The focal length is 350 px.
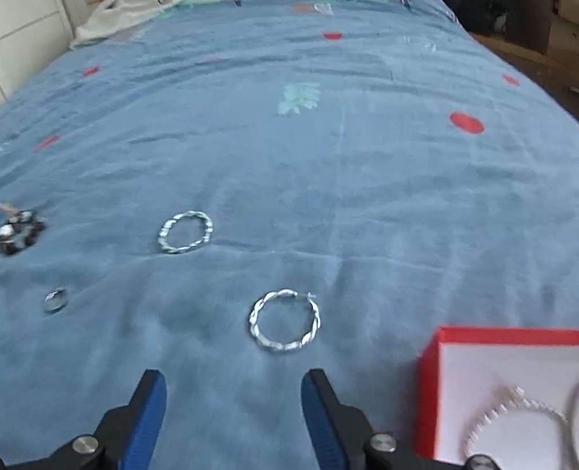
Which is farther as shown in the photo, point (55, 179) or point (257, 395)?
point (55, 179)

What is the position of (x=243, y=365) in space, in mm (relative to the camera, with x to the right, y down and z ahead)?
(-23, 68, 173)

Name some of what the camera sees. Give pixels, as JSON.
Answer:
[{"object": "red box", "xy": [540, 338]}, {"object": "twisted silver hoop", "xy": [284, 319]}]

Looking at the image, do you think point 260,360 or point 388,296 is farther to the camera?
point 388,296

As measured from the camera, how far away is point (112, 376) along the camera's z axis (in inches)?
6.72

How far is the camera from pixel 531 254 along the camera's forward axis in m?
0.220

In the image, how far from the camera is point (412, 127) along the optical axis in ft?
1.132

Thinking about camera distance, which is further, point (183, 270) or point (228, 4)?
point (228, 4)

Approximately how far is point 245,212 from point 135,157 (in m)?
0.156

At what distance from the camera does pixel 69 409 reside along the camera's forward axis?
6.13 inches

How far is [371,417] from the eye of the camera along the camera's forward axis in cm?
15.0

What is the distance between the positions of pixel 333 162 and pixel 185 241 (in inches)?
5.59

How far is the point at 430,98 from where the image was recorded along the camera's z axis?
1.323ft

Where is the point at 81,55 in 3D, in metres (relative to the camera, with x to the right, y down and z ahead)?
(-0.616, -0.601, 0.856)

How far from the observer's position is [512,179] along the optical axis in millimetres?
280

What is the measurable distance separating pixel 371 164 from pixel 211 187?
0.448 feet

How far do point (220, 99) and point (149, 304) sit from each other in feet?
0.975

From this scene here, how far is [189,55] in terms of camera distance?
0.586 m
